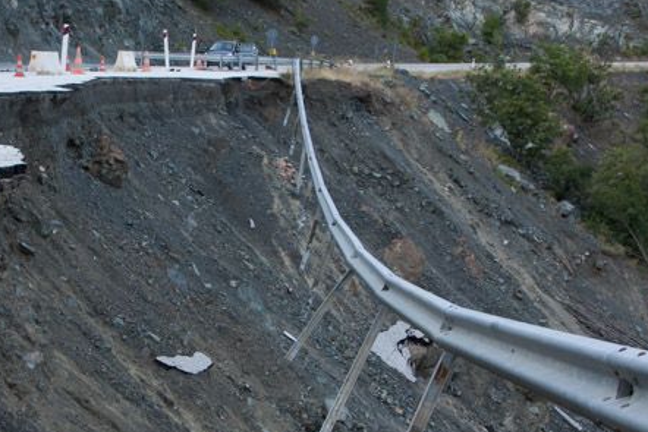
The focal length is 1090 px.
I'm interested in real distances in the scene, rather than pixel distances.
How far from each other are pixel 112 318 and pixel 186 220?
13.4 ft

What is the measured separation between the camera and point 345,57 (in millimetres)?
51514

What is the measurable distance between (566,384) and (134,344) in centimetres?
515

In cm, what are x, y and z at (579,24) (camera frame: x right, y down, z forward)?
(1537, -1162, 7018)

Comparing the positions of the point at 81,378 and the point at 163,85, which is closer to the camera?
the point at 81,378

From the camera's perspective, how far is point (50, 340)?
741 centimetres

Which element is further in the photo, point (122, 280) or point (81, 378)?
point (122, 280)

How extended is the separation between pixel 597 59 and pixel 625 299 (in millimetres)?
30052

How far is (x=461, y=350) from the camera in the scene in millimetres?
6162

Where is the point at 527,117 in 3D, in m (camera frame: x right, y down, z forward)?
(6.26, -3.03, 35.60)

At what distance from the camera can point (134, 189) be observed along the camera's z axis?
489 inches

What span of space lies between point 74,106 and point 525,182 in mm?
20905

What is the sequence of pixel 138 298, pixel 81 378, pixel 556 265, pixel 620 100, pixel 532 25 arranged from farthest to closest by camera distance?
pixel 532 25 > pixel 620 100 > pixel 556 265 > pixel 138 298 > pixel 81 378

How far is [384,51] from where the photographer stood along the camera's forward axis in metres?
56.7

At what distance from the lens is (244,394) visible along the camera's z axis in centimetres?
950

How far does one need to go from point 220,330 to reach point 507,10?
60.4m

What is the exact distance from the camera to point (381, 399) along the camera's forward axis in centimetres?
1225

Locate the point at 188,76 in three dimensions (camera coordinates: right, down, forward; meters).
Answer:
(-2.46, -2.52, 19.75)

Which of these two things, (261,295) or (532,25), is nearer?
(261,295)

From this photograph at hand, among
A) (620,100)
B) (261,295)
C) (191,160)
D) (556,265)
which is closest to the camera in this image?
(261,295)

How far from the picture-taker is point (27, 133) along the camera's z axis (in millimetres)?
10909

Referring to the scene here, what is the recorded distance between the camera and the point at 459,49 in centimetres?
6046

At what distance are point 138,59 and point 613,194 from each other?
592 inches
